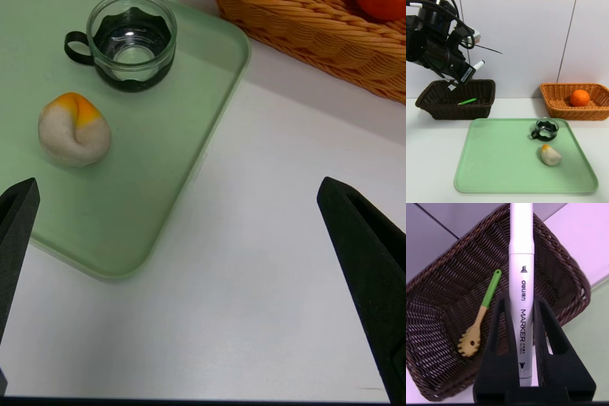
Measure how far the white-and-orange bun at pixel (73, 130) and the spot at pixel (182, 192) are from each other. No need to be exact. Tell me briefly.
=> Around 105 millimeters.
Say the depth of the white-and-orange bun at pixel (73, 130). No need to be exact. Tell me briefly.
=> Roughly 283 millimeters from the viewpoint.
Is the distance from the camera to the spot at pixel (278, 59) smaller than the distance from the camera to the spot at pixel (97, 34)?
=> no
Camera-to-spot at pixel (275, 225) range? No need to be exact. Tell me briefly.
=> It's about 328 millimeters away.
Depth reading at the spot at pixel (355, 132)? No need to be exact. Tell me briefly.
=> It's roughly 362 millimeters from the lens.
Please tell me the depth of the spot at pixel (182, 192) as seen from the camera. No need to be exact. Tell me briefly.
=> Depth: 319 millimeters.
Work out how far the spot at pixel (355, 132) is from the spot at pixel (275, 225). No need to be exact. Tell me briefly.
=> Around 120 millimeters, point to point.
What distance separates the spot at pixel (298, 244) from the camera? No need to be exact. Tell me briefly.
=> 326 millimeters or so.
